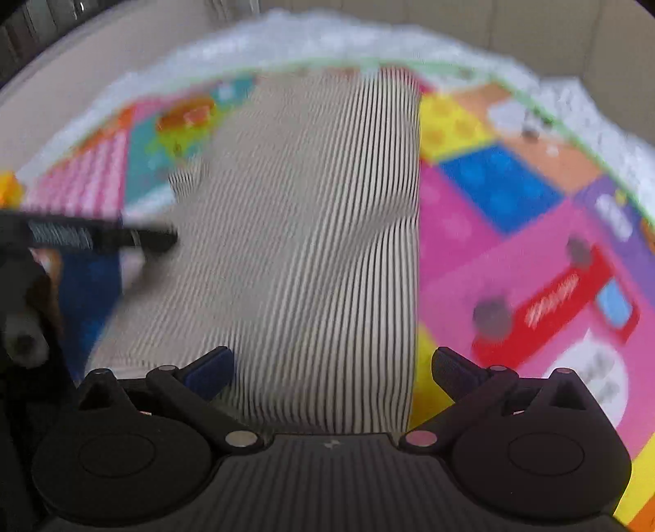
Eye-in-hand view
the depth at the spot at x=446, y=180?

roughly 9.0 inches

Where along the depth axis is the spot at x=127, y=86, counting from the camera?

roughly 17.1 inches

How far from the camera would you say the spot at x=424, y=354 is?

roughly 6.2 inches

Okay, the spot at x=290, y=67 versus the spot at x=260, y=419: which one's closer to the camera?

the spot at x=260, y=419

Can you tell how far the spot at x=443, y=382 is from the camera?

roughly 4.5 inches

So how far away from us is the spot at x=523, y=353 in this picture?

roughly 6.0 inches

